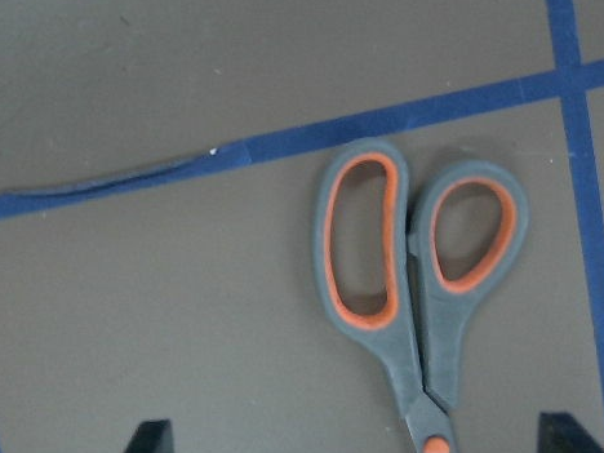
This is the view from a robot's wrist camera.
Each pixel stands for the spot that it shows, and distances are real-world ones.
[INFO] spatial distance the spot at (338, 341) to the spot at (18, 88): 144 mm
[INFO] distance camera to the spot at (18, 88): 204 mm
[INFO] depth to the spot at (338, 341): 225 mm
